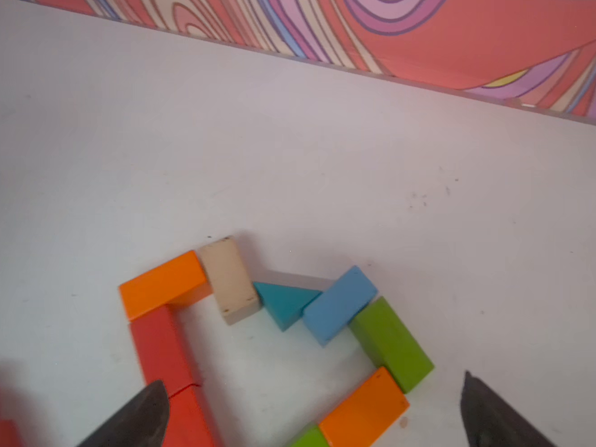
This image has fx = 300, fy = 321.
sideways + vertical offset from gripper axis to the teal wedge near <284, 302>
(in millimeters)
Aligning the claw with the teal wedge near <284, 302> in gripper coordinates takes 29 millimeters to the left and 67 millimeters down.

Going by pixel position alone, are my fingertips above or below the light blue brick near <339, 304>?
In the camera image, the fingertips are below the light blue brick near <339, 304>.

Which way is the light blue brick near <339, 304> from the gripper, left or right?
Easy: right.

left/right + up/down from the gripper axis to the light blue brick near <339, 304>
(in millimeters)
You'd move 14 millimeters to the right and 71 millimeters down.

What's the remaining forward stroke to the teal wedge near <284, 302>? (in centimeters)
Looks like 12.1 centimeters.

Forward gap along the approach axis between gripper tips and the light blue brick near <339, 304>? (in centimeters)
About 12.4 centimeters, forward only.

